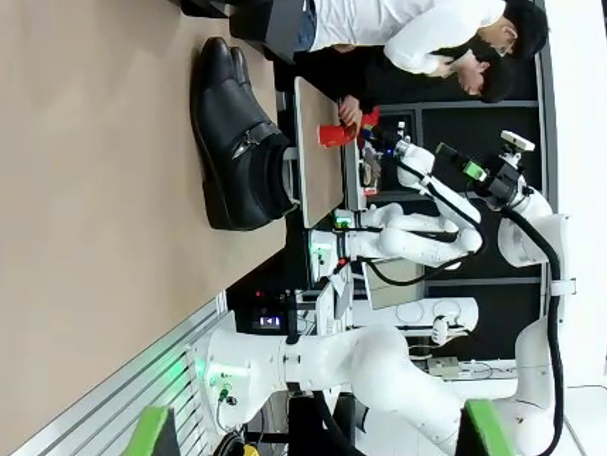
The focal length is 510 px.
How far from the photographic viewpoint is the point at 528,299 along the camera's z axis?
470.4 centimetres

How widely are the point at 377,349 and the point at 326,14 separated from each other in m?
1.384

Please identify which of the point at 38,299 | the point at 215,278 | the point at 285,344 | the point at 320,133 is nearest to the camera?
the point at 38,299

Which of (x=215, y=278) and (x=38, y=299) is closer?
(x=38, y=299)

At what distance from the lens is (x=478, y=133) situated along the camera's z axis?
4.821 m

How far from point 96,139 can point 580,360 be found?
5088 millimetres

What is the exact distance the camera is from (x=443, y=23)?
170.9cm

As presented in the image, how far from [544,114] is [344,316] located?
10.677 ft

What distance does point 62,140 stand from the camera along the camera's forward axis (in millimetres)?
390

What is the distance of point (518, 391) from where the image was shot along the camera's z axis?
964mm

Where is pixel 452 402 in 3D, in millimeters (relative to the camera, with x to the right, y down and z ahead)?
(275, 321, 884)

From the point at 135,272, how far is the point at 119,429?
309 mm

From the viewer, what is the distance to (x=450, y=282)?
190.75 inches

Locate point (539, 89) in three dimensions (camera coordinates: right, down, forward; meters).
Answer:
(2.282, -1.386, 4.536)

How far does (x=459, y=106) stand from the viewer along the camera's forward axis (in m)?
4.834

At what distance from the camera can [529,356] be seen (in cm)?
95.5

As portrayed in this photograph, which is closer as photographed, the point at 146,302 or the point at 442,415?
the point at 146,302

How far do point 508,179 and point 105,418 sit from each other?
2.711 feet

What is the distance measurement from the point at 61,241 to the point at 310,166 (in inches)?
67.46

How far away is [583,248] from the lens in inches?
172.98

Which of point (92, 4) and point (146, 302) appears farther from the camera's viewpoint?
point (146, 302)

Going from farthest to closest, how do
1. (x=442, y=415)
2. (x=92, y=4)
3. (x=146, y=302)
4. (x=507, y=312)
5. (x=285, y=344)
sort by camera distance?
(x=507, y=312) > (x=285, y=344) > (x=442, y=415) > (x=146, y=302) > (x=92, y=4)

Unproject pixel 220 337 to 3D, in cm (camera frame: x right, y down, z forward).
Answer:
(-16.6, 21.4, 98.7)
